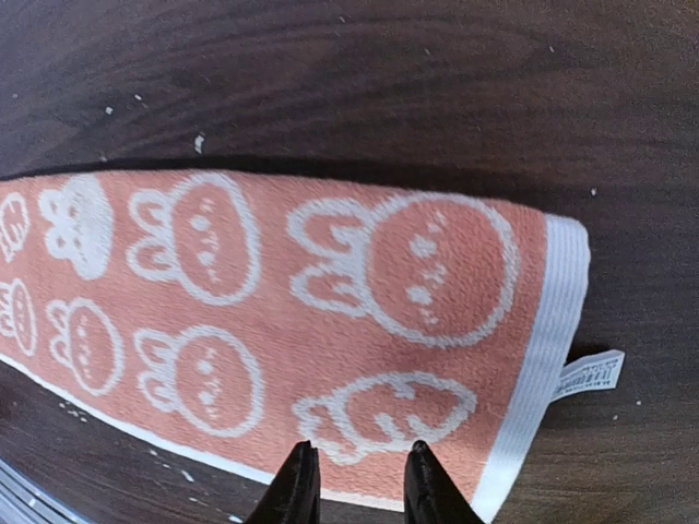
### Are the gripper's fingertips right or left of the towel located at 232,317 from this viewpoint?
Right.

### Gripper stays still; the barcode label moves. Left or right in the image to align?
Left.

